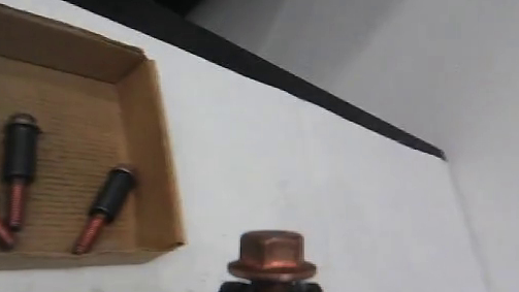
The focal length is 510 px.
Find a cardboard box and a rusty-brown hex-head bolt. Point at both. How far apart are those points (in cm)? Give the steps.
Cardboard box: pixel (5, 60), depth ≈ 34.1 cm
Rusty-brown hex-head bolt: pixel (270, 253), depth ≈ 10.6 cm
Difference in the image plane ≈ 19.7 cm
Depth difference = 34.1 - 10.6 = 23.5 cm
Straight-line distance = √(difference in the image plane² + depth difference²) = √(19.7² + 23.5²) = 30.7 cm
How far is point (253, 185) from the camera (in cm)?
47.4
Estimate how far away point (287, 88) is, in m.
0.59
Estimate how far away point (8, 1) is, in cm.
36.4
